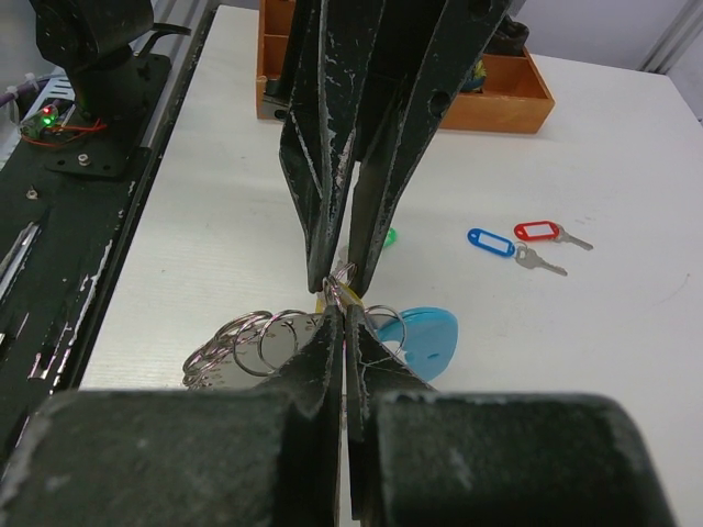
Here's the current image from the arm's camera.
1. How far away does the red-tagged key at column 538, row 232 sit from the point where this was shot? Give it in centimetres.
about 44.0 cm
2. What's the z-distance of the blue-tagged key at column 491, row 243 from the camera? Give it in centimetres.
about 42.3 cm
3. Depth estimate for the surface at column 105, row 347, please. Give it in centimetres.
about 31.5 cm
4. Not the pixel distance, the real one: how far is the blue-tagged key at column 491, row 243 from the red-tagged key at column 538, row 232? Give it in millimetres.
about 58 mm
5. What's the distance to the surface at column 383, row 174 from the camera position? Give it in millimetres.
about 162 mm
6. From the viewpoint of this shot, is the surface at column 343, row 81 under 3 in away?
no
